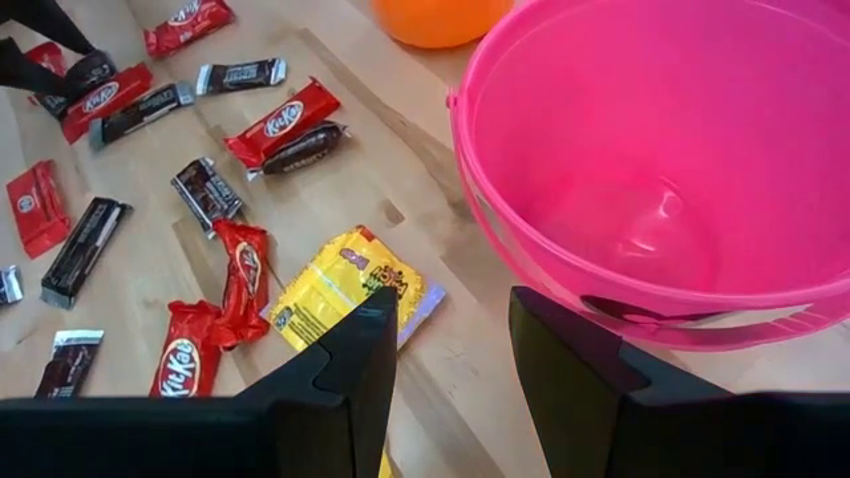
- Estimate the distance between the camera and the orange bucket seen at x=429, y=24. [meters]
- 0.308 m, roughly.
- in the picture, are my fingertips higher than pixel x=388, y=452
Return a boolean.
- True.
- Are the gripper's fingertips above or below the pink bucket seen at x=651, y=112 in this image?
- In the image, the gripper's fingertips are below the pink bucket seen at x=651, y=112.
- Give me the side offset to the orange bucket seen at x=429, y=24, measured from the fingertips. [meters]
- Looks like 0.007 m to the left.
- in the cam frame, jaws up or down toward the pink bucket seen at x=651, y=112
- Looks like up.
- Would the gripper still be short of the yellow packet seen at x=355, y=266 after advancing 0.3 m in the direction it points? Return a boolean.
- false
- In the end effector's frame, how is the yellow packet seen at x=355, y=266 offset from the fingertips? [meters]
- Move the gripper 0.050 m to the left, 0.048 m down and 0.133 m forward.
